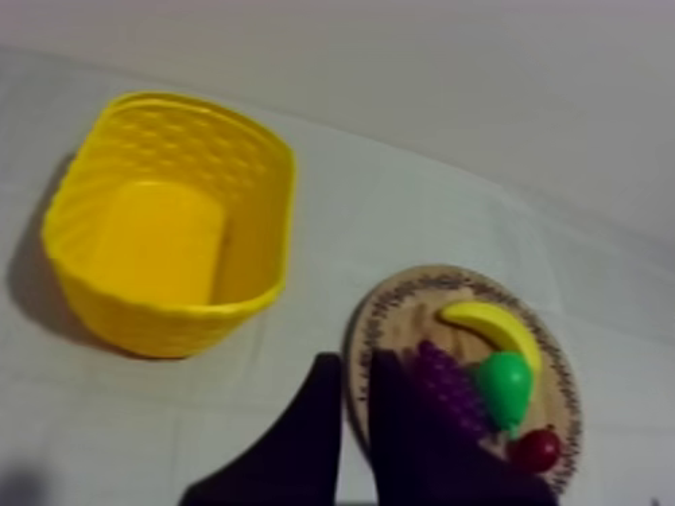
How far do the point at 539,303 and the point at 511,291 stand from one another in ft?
0.175

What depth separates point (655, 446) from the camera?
640 mm

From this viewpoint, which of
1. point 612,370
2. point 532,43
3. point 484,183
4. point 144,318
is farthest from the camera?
point 484,183

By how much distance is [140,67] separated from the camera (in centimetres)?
61.7

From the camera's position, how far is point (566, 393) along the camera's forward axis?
0.605 m

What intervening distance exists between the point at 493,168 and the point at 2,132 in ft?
2.320

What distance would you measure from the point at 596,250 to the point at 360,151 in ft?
1.580

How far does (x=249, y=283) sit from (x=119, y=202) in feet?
0.582

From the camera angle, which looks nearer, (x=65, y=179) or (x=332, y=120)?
(x=65, y=179)

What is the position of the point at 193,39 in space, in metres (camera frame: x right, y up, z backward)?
(-0.181, 0.267, -0.597)

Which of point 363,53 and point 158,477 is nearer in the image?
point 158,477

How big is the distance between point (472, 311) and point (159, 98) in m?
0.410

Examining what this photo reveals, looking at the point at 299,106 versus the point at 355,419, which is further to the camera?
the point at 299,106

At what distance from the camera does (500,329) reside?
587 mm

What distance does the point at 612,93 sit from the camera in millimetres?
692

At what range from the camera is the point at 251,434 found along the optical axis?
43.3 cm

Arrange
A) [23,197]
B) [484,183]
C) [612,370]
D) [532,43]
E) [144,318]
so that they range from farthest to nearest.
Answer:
[484,183]
[612,370]
[532,43]
[23,197]
[144,318]

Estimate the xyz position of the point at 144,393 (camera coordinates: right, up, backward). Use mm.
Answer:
(-166, -120, -414)

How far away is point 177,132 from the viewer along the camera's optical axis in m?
0.499

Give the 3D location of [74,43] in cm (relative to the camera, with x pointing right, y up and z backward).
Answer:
(-34.1, 27.1, -57.2)

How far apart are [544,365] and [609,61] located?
0.444m

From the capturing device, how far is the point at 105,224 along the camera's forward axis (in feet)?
1.575

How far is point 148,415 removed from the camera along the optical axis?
0.405 meters
